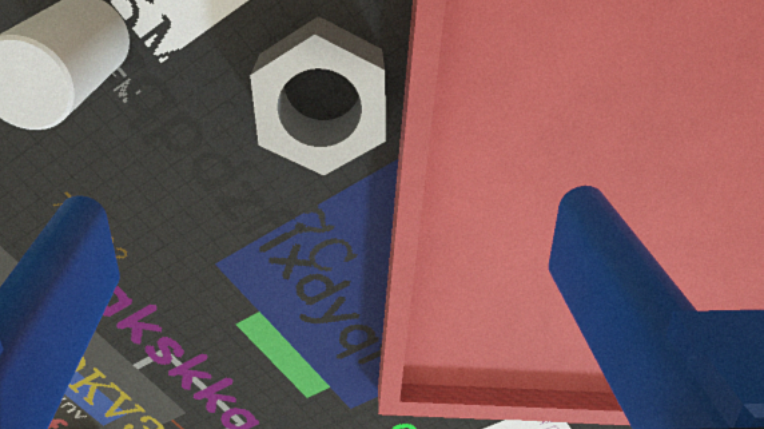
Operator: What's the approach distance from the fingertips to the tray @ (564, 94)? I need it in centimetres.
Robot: The tray @ (564, 94) is 7.9 cm ahead.
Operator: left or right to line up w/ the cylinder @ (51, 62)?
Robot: My answer: left.
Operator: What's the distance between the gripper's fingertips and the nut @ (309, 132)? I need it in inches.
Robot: Around 3.0 in, I'd say.
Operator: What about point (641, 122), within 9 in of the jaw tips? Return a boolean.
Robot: True
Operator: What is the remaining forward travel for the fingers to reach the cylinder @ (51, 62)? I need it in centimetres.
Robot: Something like 4.3 cm.
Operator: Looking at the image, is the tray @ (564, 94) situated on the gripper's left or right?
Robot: right
